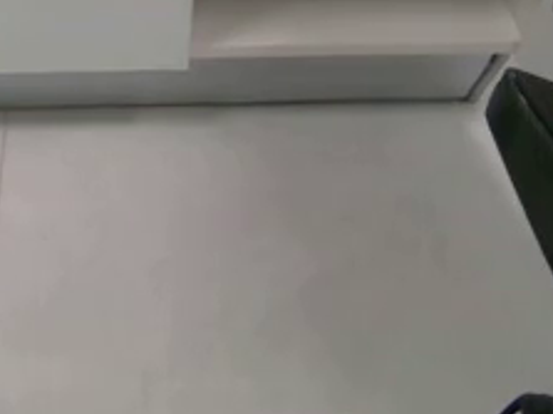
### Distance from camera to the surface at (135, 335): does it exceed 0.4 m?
Yes

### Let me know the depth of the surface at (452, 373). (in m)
0.826

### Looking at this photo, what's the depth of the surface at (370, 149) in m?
0.975

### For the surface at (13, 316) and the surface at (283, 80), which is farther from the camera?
surface at (283, 80)

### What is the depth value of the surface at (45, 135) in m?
0.917

